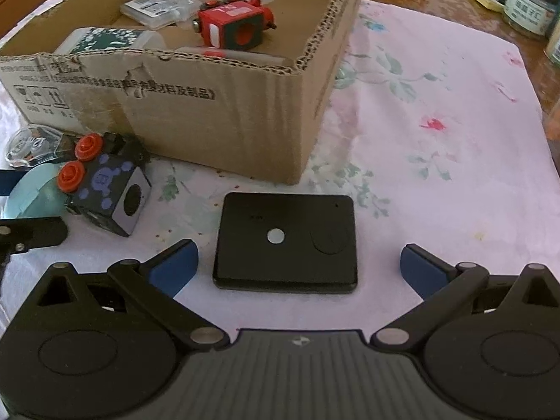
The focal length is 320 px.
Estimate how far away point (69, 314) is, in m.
0.052
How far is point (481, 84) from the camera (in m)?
0.236
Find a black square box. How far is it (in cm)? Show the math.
Location: (314, 258)
Edge pixels: (217, 241), (355, 245)
Apparent size = √((355 - 217)² + (245 - 241)²) = 138 px
True size ≈ 6.6 cm
Distance from the camera = focal length × true size / apparent size = 320 × 6.6 / 138 = 15.3 cm
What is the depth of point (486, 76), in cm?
24.4
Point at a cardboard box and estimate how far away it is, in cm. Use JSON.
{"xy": [239, 117], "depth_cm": 13.0}
